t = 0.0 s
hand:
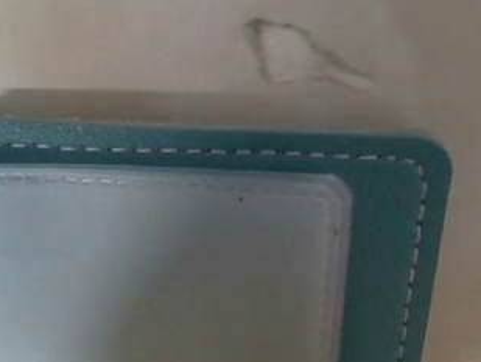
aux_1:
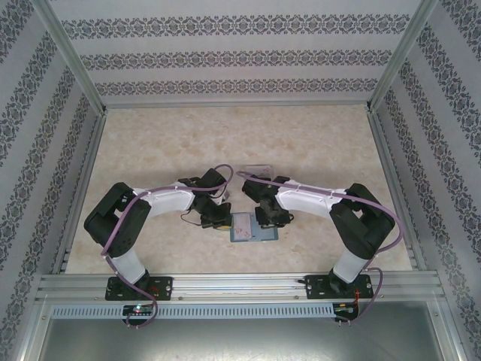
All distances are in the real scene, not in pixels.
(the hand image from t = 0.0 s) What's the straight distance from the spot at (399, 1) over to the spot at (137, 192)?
Roughly 40 mm
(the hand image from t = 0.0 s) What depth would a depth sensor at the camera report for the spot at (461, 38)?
Roughly 77 mm
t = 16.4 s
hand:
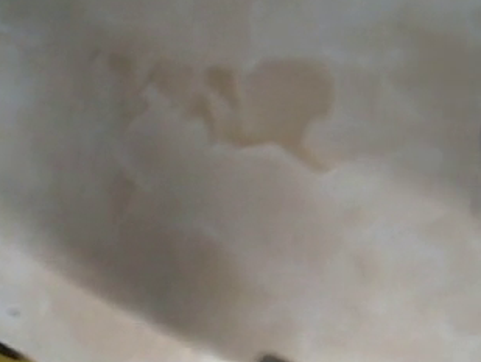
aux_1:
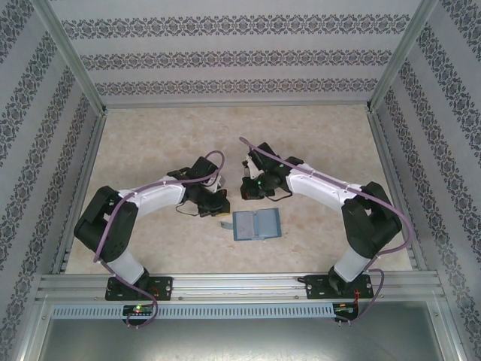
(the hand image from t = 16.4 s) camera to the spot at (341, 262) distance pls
Roughly 166 mm
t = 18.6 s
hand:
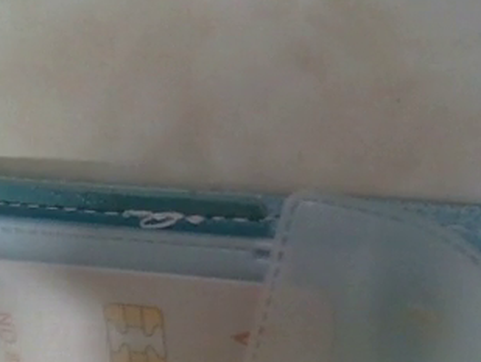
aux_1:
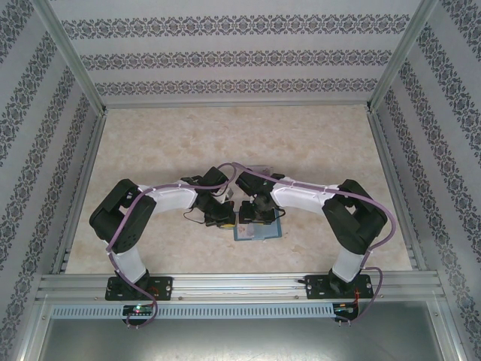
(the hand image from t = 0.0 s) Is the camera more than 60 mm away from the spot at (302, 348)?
Yep
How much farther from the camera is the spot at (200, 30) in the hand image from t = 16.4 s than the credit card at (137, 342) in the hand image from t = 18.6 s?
98 mm
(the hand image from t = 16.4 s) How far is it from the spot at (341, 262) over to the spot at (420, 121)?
Roughly 43 mm
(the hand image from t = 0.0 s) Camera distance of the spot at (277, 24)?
Roughly 77 mm
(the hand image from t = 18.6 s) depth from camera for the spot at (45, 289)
Roughly 89 mm
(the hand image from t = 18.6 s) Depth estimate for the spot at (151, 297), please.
Roughly 84 mm
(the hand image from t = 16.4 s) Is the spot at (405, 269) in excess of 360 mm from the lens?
Nope
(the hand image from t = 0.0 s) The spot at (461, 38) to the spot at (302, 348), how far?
Roughly 47 mm
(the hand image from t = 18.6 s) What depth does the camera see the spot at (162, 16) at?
Roughly 78 mm
